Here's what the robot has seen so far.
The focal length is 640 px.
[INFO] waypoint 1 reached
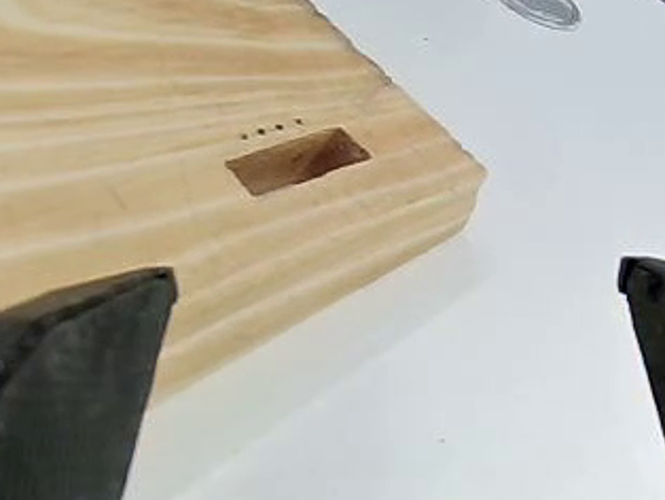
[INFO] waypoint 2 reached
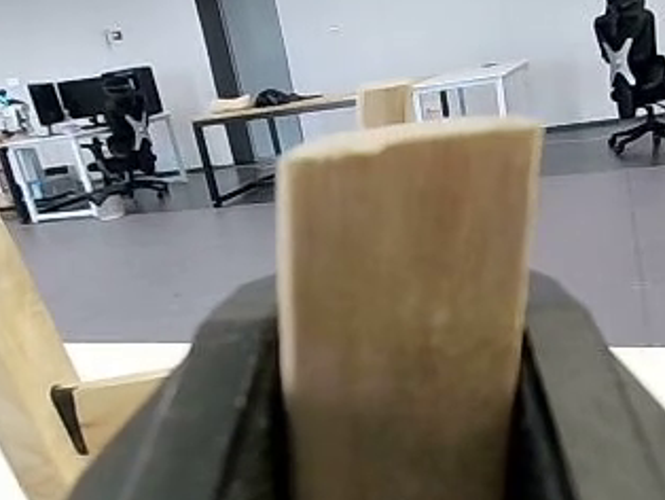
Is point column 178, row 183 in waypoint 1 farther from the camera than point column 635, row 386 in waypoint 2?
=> yep
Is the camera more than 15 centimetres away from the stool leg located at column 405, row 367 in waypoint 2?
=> nope
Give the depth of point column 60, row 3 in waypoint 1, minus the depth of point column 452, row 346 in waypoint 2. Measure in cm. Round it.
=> 13
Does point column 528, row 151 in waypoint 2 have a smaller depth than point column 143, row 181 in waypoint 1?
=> yep
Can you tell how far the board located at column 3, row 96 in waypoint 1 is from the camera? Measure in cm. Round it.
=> 17
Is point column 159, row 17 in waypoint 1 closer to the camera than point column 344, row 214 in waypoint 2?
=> nope
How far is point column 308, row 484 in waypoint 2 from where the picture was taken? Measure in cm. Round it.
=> 7
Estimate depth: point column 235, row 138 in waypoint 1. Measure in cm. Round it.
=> 18
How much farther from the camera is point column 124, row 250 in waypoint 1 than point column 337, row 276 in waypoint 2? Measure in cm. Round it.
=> 8
